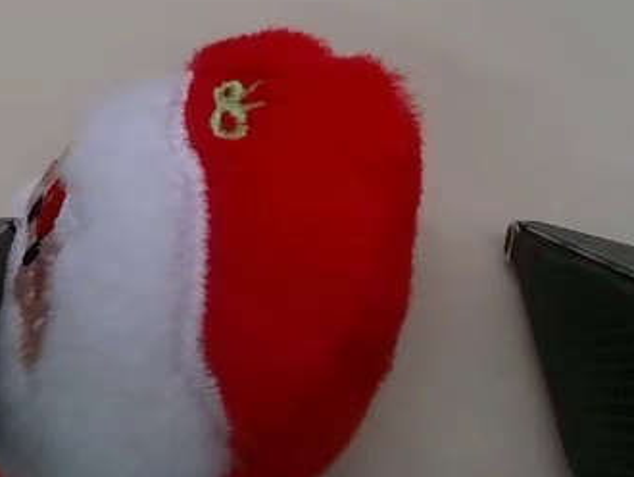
range the surface at (156, 435) to the surface at (317, 464)	2 cm
Euclidean distance the surface at (250, 104) to the red-and-white Santa plush toy at (246, 285)	2 cm
measured depth of the red-and-white Santa plush toy at (246, 285)	8 cm
lens-to-surface at (12, 354) distance	8 cm
the surface at (156, 435) distance to camera	8 cm
Distance (the surface at (585, 462), the surface at (170, 435))	4 cm
3D dist the surface at (12, 354) to the surface at (364, 352)	4 cm
the surface at (317, 464) camera range	8 cm
